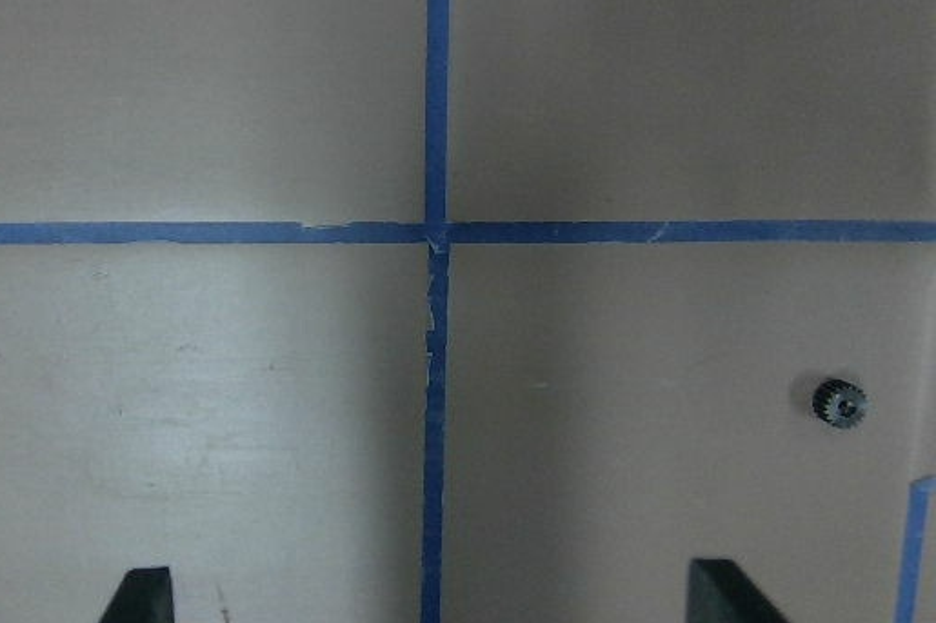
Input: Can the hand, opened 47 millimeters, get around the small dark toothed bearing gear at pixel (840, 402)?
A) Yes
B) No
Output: A)
